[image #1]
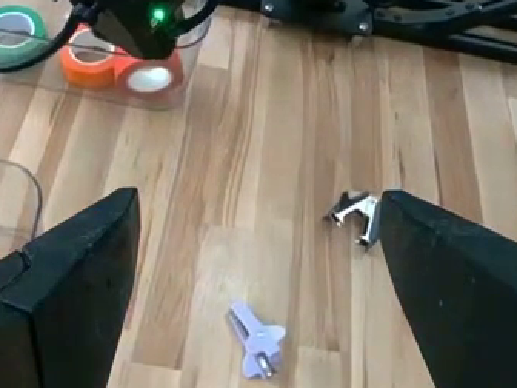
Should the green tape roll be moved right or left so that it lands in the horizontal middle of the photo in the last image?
Right.

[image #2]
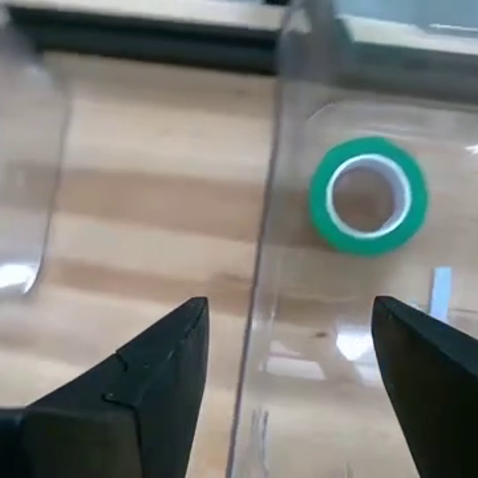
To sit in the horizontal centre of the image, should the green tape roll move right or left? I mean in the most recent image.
Left.

